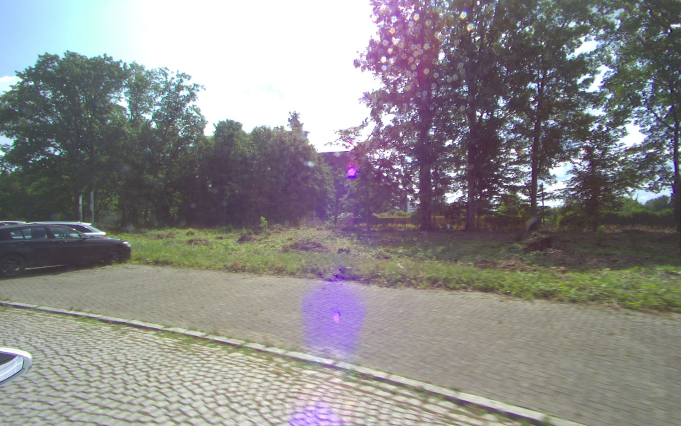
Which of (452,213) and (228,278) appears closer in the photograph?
(228,278)

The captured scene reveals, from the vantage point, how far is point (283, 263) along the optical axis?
34.9 feet

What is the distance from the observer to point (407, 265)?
9.29 meters

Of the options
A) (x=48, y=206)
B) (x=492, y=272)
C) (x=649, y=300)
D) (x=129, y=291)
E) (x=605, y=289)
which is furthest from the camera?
(x=48, y=206)

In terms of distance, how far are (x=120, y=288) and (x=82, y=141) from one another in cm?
5118

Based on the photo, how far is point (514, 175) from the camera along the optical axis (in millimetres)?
32457

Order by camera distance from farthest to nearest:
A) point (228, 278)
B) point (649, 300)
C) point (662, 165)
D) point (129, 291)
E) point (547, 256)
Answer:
point (662, 165) > point (547, 256) > point (228, 278) > point (129, 291) > point (649, 300)

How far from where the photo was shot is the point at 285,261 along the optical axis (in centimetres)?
1084

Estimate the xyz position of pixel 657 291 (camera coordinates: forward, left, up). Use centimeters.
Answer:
(654, -596, -130)

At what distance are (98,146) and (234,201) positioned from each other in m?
20.7

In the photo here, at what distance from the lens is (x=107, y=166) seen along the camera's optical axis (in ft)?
139

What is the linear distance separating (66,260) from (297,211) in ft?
152

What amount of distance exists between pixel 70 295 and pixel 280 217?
46.4 metres

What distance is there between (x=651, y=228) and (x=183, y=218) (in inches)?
2504

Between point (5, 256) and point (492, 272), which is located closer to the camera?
point (492, 272)

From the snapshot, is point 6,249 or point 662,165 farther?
point 662,165

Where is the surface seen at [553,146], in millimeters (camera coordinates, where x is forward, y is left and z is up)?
(29959, -18261, 6054)

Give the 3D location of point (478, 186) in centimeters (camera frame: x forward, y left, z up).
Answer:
(3577, -1415, 320)

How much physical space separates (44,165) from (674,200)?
70.1 meters

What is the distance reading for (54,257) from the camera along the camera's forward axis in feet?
34.7

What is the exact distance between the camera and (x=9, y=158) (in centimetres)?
4370

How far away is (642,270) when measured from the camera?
10312 millimetres

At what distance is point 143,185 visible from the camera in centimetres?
4691
